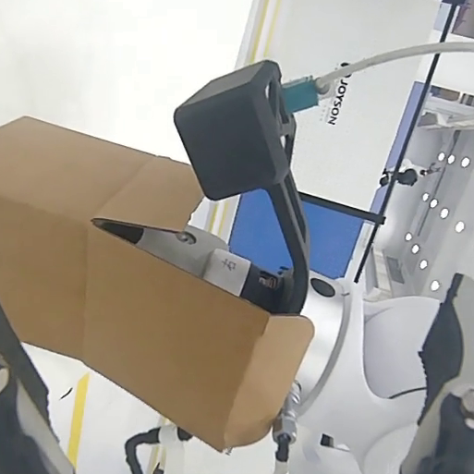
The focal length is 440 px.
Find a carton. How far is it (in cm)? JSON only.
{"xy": [8, 199], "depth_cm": 17.5}
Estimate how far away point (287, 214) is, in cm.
16.9
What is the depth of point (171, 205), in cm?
18.9
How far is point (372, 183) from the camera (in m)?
2.99
